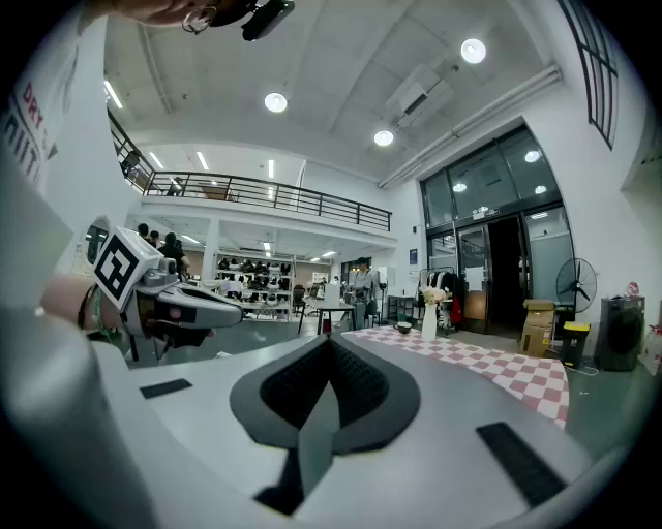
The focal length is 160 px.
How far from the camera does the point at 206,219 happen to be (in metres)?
3.13

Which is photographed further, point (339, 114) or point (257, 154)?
point (257, 154)

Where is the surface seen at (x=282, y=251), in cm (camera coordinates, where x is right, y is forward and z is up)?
(-183.9, 571.3, 28.6)

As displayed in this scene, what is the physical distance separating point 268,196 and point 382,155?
3.78 m

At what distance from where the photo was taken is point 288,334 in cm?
294.3

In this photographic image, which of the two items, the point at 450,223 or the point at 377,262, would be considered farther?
the point at 377,262

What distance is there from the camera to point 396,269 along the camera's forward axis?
4837mm

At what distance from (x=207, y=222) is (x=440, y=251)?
6183mm

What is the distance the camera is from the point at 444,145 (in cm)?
310.6

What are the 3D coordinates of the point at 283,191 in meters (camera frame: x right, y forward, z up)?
(-1.274, 3.872, 1.792)

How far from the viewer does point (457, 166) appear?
3.29 metres

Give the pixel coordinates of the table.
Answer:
[497,362]

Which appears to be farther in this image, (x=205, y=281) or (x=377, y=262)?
(x=377, y=262)

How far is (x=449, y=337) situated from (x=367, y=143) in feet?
18.02

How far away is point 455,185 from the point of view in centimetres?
340.0

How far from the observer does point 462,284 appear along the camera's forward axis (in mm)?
3087

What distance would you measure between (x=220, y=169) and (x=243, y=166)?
0.83 m

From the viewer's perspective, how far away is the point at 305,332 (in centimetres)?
311.0
